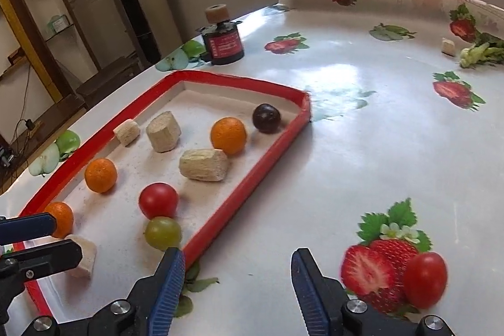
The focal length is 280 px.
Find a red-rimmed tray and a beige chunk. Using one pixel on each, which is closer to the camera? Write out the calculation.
Red-rimmed tray: at (197, 97), depth ≈ 34.2 cm
Beige chunk: at (207, 163), depth ≈ 22.3 cm
Depths: 22.3 < 34.2
Closer to the camera: beige chunk
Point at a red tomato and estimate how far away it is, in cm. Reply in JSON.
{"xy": [425, 271], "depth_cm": 12.3}
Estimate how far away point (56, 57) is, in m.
1.532
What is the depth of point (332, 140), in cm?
24.1
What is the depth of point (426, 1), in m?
0.346
